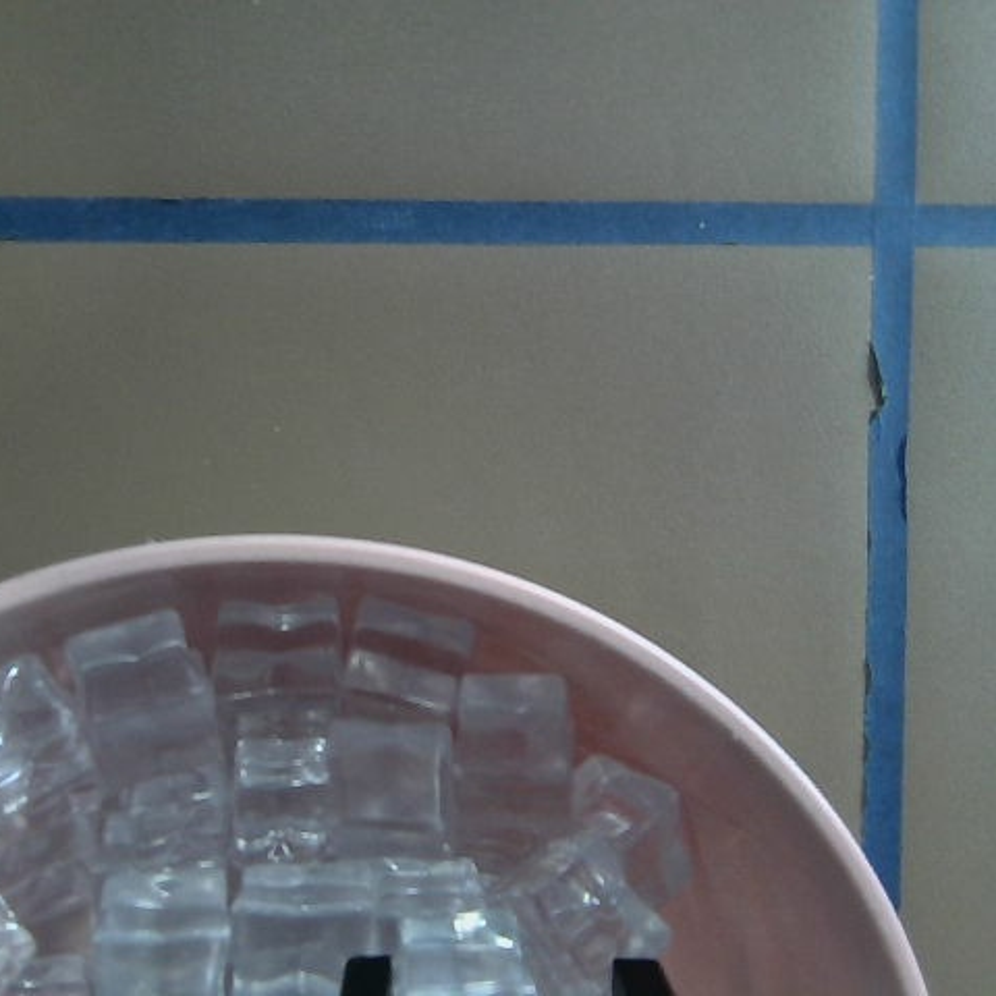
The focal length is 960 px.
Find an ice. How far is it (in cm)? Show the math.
Position in the image: (386, 766)
Opposite edges: (390, 725), (390, 855)
Size in the image = 855 - 725 = 130 px
Real size ~ 2.4 cm
Distance from the camera = focal length * real size / size in the image = 960 * 2.4 / 130 = 17.7 cm
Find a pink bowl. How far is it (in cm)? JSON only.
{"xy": [783, 911], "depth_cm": 16.5}
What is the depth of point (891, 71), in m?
0.230
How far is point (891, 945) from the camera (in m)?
0.138
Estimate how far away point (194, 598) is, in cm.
18.1
